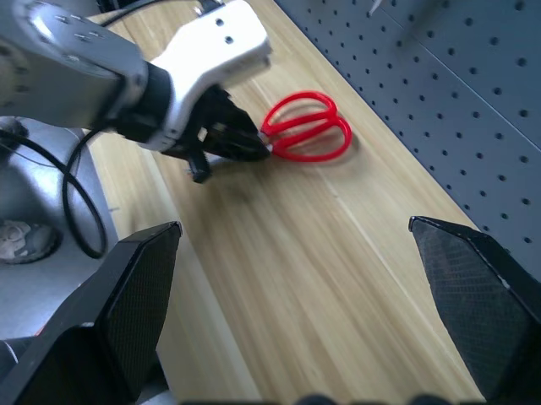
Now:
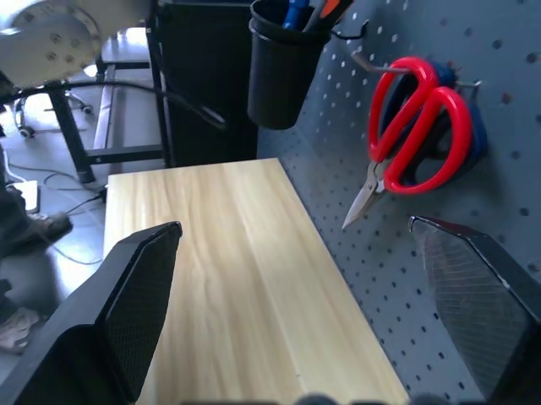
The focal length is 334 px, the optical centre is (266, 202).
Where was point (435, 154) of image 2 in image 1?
out of view
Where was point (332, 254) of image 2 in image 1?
[345, 75]
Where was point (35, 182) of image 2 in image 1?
out of view
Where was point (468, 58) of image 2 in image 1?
out of view
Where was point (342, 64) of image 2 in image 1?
out of view
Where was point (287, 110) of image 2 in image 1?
out of view
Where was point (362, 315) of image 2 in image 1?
[389, 132]
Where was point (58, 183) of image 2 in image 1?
out of view
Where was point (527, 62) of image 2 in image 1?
out of view
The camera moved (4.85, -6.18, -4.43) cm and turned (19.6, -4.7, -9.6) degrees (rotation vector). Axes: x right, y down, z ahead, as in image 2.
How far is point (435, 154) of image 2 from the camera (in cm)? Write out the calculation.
Match in image 1: out of view, so can't triangulate
Depth by eye ≈ 22.2 cm
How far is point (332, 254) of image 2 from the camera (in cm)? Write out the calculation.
Match in image 1: (345, 75)
Lens distortion: small
With the camera's turn undone = (345, 75) rotated by (-19.6, 4.7, 9.6) degrees = (379, 209)
Disparity in x = 379 − 332 = 47 px
Pixels from centre = 379 − 266 = 113 px
Depth = (focal length × move right − pixels from centre × move ahead) / disparity = (334 × 4.85 − 113 × (-4.43)) / 47 = (1619.9 − (-500.59)) / 47 = 2120.49 / 47 = 45.1 cm
